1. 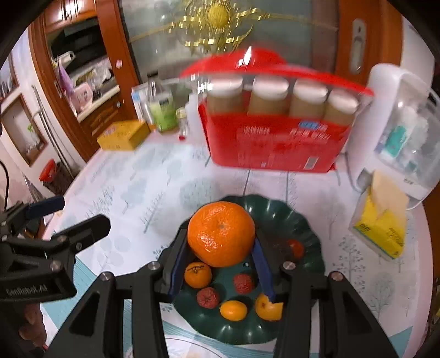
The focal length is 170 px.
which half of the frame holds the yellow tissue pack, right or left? left
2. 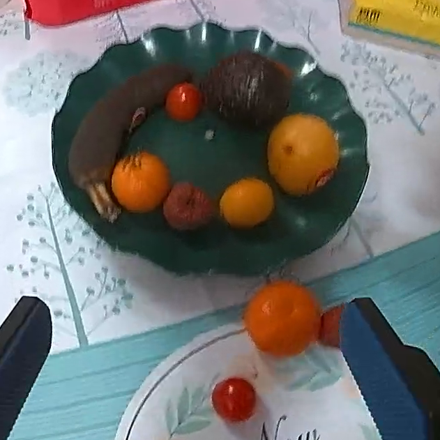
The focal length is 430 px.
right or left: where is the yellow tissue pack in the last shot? right
